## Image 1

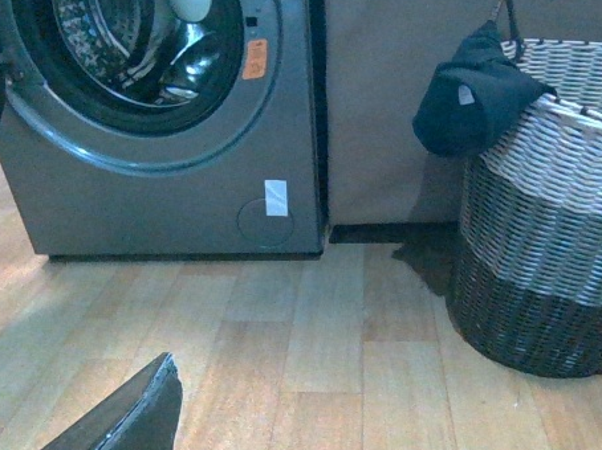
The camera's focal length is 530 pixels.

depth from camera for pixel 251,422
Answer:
73.9 cm.
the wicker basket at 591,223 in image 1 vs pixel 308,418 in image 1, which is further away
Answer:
Pixel 308,418 in image 1.
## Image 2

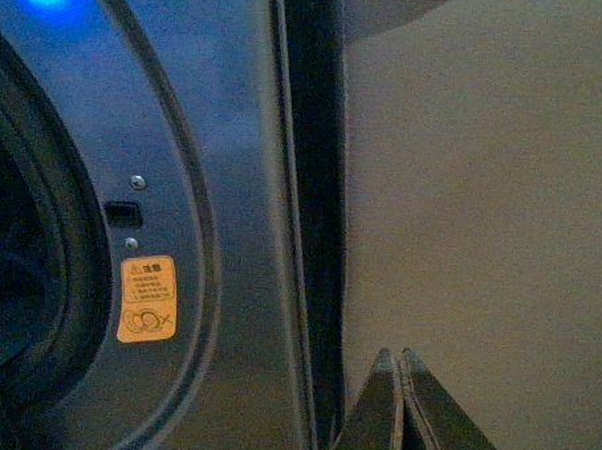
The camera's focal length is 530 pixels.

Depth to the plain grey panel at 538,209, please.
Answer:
28.4 cm.
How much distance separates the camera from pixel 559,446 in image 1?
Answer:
66.0 cm.
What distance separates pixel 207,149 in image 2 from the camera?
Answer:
26.0 cm.
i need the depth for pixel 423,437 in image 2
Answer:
7.6 cm.
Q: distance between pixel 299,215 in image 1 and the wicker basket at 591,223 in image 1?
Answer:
53.8 cm.
